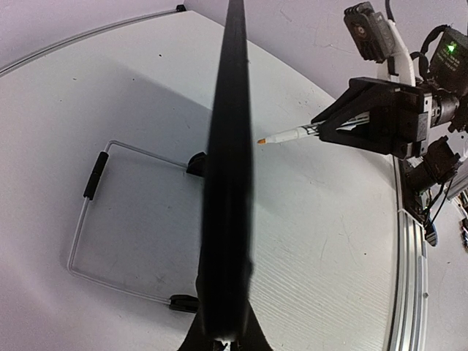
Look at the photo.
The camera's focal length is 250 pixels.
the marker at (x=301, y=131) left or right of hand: Right
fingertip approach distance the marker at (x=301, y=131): 13.4 cm
